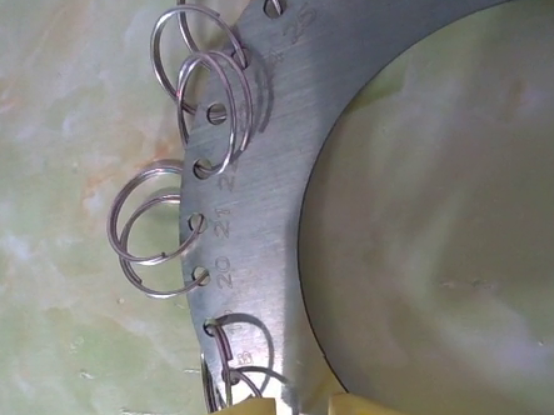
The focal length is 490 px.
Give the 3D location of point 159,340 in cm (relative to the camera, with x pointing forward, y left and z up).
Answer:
(12.0, 2.9, -3.3)

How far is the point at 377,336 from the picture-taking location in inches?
3.80

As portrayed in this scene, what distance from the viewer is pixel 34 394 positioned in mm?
141

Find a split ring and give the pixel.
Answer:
[218, 104]

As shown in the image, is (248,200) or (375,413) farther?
(248,200)

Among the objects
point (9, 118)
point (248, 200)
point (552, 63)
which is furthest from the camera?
point (9, 118)

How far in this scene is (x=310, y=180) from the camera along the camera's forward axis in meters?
0.10

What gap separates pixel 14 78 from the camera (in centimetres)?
13.0

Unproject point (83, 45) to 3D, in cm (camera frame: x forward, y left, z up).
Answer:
(11.9, 4.6, 3.9)

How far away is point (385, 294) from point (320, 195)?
0.02 metres

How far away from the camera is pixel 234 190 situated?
0.332 ft

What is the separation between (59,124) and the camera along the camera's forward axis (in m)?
0.12

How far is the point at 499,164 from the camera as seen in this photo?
8.4cm

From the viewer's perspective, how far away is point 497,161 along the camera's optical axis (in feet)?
0.28

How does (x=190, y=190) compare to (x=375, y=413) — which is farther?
(x=190, y=190)

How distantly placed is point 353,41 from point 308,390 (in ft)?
0.23

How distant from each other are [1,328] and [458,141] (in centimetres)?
13.6

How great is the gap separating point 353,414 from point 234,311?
0.04 meters
